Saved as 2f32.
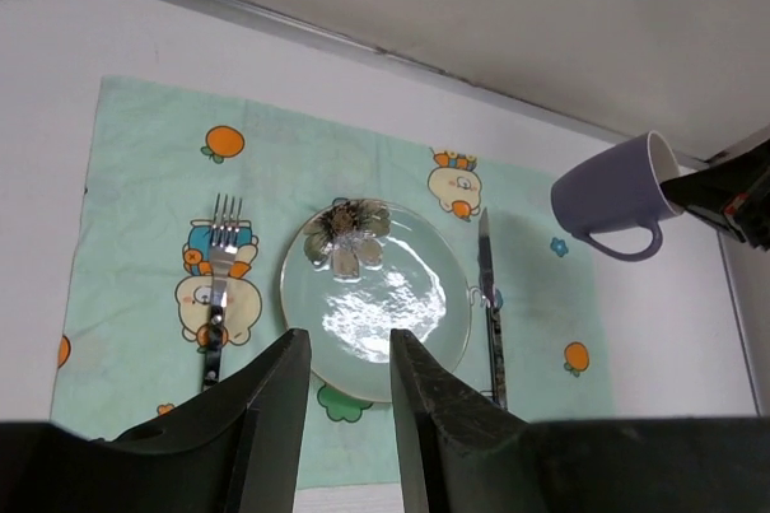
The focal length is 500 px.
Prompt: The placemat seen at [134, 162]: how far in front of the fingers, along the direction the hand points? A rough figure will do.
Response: about 27 cm

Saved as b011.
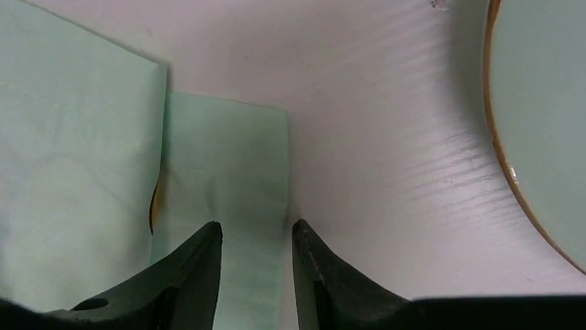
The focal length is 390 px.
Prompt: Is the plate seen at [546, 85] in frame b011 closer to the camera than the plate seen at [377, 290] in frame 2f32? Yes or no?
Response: yes

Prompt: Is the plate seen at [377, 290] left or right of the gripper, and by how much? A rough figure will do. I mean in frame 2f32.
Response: 2 cm to the right

